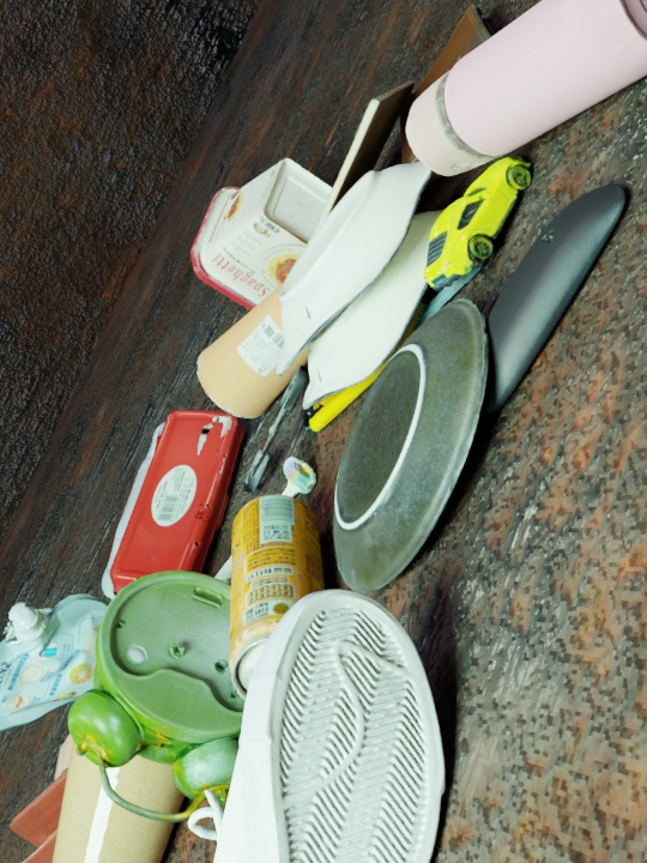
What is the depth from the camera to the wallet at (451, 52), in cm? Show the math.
Edges: (481, 15), (401, 142)
Real span across the view ≈ 12.1 cm
Apparent span = sqrt((481 - 401)^2 + (142 - 15)^2) = 150 px
Focal length ≈ 1100 px
Depth = focal length * real span / apparent span = 1100 * 12.1 / 150 = 88.7 cm
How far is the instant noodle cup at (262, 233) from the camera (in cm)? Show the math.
Edges: (297, 162), (213, 288)
Real span across the view ≈ 14.6 cm
Apparent span = sqrt((297 - 213)^2 + (288 - 162)^2) = 151 px
Depth = focal length * real span / apparent span = 1100 * 14.6 / 151 = 106.4 cm
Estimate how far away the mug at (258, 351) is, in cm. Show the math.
Edges: (278, 285), (237, 417)
Real span across the view ≈ 11.9 cm
Apparent span = sqrt((278 - 237)^2 + (417 - 285)^2) = 138 px
Depth = focal length * real span / apparent span = 1100 * 11.9 / 138 = 94.9 cm
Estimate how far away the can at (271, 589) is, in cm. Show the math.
Edges: (244, 505), (244, 694)
Real span across the view ≈ 11.5 cm
Apparent span = 694 - 505 = 189 px
Depth = focal length * real span / apparent span = 1100 * 11.5 / 189 = 66.9 cm
